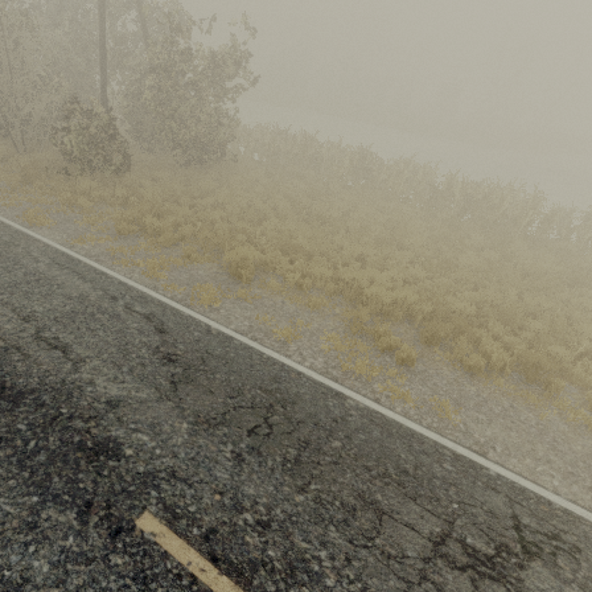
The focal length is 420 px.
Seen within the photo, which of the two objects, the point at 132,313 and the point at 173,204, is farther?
the point at 173,204

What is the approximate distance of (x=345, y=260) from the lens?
12.2m

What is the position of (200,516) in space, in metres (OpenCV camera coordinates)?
(-1.06, 2.44, 4.46)

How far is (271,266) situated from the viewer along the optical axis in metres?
11.0

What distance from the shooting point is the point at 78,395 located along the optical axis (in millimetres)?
5772

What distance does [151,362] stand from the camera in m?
6.70

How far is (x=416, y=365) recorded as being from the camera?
27.0ft

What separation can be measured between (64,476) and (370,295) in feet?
22.8

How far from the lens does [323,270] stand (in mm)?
10502

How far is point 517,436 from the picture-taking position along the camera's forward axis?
683 cm

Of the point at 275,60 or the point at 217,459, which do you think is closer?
the point at 217,459

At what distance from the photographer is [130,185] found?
15219mm

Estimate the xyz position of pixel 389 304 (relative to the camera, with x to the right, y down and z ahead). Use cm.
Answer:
(215, 23, 993)

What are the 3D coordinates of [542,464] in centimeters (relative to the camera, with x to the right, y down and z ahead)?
(371, 255, 635)

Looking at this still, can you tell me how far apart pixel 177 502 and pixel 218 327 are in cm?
392

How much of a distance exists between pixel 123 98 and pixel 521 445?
19.7 metres

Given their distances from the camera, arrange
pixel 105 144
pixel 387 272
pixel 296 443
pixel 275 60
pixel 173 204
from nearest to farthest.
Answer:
pixel 296 443 < pixel 387 272 < pixel 173 204 < pixel 105 144 < pixel 275 60

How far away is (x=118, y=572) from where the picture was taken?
12.5 feet

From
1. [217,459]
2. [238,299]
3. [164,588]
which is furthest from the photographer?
[238,299]

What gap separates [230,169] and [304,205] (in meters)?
5.13

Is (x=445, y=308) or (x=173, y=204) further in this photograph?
(x=173, y=204)

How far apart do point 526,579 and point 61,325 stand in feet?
24.9
